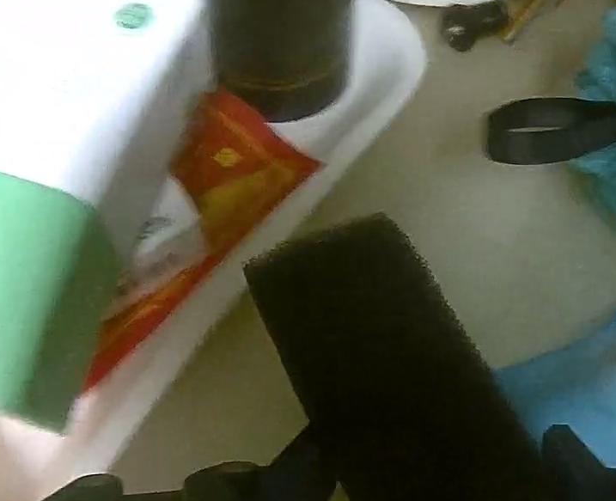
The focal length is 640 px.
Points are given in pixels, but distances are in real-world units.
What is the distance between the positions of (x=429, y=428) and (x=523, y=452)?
0.070 feet

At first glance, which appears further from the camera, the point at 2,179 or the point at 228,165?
the point at 228,165

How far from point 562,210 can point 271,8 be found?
0.461 ft

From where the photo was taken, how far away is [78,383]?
173 millimetres

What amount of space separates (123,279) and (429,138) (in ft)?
0.462

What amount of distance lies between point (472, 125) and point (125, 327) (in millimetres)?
166

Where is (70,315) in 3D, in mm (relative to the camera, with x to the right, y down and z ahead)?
(-63, 16, 160)

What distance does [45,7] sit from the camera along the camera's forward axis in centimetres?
18.0

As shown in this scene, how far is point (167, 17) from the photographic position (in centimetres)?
17.9

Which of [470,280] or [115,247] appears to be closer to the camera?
[115,247]

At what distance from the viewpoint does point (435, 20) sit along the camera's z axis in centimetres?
30.4

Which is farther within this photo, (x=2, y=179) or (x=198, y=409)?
(x=198, y=409)

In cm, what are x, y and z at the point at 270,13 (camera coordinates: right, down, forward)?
(-1.7, -9.1, 23.4)

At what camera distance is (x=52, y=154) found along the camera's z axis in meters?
0.159

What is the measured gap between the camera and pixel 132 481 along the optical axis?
7.62 inches

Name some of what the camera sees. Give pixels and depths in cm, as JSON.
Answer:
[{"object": "black foam block", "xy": [385, 370], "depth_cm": 14.8}, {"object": "tabletop", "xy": [464, 198], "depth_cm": 24.8}]

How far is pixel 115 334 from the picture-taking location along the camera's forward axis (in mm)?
211

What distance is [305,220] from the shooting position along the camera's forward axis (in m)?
0.243
